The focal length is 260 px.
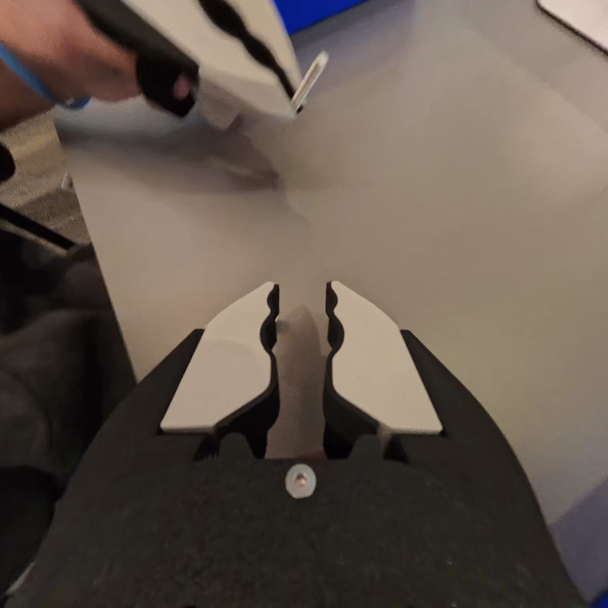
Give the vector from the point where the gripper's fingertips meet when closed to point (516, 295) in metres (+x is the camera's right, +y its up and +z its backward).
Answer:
(0.148, -0.004, -0.034)

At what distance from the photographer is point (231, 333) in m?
0.091

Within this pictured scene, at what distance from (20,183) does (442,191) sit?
6.035ft

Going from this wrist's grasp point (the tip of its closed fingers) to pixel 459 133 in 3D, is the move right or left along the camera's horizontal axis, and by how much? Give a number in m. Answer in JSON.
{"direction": "right", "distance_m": 0.135}

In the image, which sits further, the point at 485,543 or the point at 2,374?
the point at 2,374

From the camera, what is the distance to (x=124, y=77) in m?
0.173

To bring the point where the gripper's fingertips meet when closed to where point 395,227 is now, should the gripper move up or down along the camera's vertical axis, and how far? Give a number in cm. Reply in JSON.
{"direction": "up", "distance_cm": 5.0}

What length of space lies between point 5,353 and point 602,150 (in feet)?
1.514

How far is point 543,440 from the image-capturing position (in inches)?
5.94

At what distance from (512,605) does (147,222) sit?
0.270 metres

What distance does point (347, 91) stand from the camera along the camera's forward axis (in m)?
0.246

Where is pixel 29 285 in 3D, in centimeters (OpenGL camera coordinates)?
(-26.8, 1.8, -24.9)

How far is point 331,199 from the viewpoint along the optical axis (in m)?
0.212

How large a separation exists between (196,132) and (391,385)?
0.938 ft

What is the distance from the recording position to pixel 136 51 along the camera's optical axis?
127mm

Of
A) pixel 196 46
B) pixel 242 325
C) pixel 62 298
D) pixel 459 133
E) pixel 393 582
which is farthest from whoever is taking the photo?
pixel 62 298

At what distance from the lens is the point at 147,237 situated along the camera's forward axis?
21.4 centimetres

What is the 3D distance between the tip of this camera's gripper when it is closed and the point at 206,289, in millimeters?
92

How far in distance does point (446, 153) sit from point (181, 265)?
23.9 centimetres

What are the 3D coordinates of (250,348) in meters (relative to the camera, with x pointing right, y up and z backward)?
(-0.018, -0.015, -0.085)

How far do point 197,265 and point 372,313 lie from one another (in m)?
0.155

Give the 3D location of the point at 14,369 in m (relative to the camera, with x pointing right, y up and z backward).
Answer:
(-0.182, -0.041, -0.160)

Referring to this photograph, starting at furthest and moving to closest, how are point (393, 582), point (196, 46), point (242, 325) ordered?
point (196, 46)
point (242, 325)
point (393, 582)

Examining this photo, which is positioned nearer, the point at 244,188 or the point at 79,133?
the point at 244,188

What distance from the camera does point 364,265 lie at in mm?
193

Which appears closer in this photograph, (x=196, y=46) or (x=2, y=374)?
(x=196, y=46)

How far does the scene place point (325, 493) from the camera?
4.7 centimetres
